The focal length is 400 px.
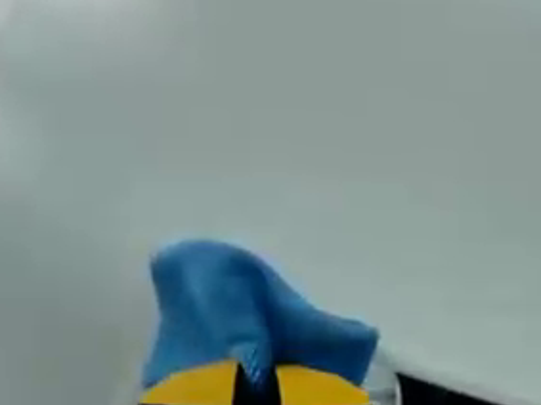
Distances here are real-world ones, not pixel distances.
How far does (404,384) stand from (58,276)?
15.5cm

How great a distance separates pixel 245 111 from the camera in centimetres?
18.6

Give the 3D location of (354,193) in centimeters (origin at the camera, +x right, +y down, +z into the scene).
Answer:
(3.4, -0.3, 16.1)

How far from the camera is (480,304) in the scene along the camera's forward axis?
0.135 m

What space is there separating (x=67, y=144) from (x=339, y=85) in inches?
5.74

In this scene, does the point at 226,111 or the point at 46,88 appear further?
the point at 46,88

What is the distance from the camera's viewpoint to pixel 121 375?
14.6 centimetres

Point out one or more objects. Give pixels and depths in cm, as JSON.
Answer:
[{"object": "white table", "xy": [369, 60], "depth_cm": 18.6}, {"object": "blue cloth", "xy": [226, 312], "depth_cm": 11.8}]

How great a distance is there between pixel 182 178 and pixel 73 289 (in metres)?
0.072

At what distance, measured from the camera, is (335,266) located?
0.151m

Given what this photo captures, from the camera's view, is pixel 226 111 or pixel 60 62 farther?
pixel 60 62

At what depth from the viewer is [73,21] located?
9.69 inches

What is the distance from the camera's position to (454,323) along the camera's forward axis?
13.5 cm

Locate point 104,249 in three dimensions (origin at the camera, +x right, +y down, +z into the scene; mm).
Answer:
(-74, 22, 170)

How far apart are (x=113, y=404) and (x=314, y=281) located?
9.6cm

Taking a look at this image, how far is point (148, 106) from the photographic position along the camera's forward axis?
198 millimetres

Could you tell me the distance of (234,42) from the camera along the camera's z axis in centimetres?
20.6

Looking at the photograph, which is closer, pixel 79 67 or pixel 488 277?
pixel 488 277
